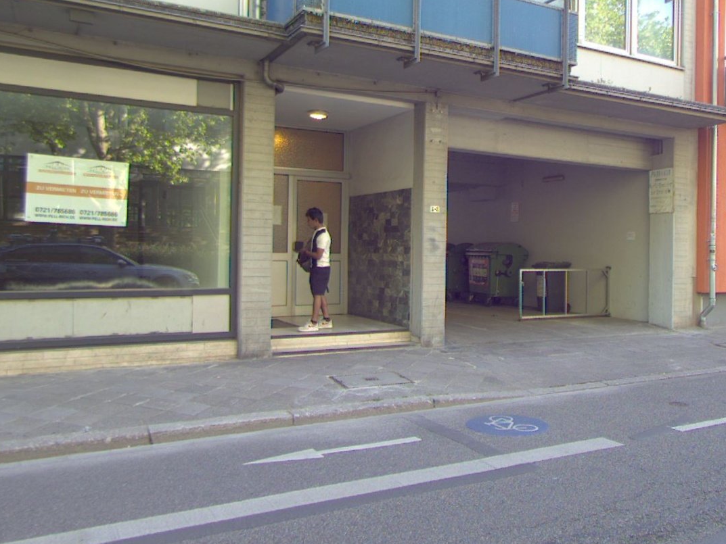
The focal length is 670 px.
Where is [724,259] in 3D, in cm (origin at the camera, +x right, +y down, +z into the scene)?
(685, -21, 1209)

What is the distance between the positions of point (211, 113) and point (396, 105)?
2673 millimetres

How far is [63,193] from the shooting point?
7608 millimetres

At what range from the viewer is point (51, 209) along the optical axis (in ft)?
24.7

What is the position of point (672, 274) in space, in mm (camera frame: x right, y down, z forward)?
(5648, 54, 11715)

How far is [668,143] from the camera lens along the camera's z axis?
11.6 m

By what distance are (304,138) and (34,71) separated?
465 cm

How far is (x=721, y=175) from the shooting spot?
11.9 meters

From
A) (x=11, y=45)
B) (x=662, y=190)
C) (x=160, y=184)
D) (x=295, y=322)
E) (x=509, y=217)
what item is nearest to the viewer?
(x=11, y=45)

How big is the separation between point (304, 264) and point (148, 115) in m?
2.78

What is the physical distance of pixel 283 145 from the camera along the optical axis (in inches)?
434

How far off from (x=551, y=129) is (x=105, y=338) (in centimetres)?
759

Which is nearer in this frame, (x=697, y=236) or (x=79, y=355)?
(x=79, y=355)

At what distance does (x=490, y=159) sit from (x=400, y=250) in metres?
7.27

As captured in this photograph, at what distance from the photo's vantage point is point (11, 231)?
19811mm

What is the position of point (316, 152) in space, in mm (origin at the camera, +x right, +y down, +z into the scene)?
(-765, -1966, 11378)

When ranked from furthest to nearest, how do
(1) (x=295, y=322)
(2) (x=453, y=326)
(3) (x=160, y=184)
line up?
(3) (x=160, y=184) → (2) (x=453, y=326) → (1) (x=295, y=322)

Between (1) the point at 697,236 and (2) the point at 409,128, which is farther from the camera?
(1) the point at 697,236

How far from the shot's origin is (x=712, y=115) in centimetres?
1079

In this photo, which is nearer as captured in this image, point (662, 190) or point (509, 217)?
point (662, 190)

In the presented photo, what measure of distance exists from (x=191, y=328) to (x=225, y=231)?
120 centimetres

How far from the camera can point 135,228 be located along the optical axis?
56.5ft

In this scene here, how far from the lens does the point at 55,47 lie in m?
7.48
